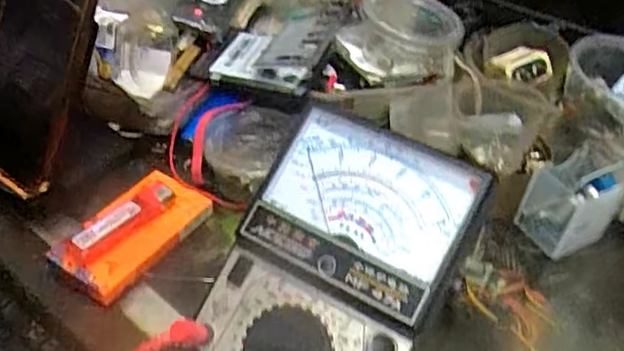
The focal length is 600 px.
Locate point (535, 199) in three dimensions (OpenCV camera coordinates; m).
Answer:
(0.165, 0.018, 0.442)

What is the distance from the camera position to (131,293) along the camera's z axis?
0.383 meters

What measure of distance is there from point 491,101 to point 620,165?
0.329 ft

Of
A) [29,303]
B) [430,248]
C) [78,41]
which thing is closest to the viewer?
[430,248]

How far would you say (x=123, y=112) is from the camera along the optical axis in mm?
468

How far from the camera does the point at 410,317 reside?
279mm

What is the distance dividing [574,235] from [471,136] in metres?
0.099

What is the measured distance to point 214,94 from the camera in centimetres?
46.1

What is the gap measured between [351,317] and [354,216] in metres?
0.052

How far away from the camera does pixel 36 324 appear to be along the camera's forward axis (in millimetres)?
477

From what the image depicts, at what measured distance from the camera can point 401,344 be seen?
28.4cm

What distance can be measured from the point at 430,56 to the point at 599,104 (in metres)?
0.130

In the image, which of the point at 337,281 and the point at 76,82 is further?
the point at 76,82

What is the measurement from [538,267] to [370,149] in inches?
10.89

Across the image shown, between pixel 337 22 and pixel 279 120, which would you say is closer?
pixel 279 120

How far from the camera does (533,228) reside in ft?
1.453

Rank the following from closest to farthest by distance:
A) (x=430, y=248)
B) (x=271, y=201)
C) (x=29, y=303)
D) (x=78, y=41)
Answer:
(x=430, y=248) → (x=271, y=201) → (x=78, y=41) → (x=29, y=303)

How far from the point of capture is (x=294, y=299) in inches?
12.14

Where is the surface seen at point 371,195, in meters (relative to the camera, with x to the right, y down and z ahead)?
(0.031, 0.010, 0.317)

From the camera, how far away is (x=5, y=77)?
49.9 centimetres

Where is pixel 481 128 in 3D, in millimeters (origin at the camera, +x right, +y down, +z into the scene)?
(125, -35, 446)

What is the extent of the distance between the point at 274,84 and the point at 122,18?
0.387ft

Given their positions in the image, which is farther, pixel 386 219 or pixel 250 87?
pixel 250 87
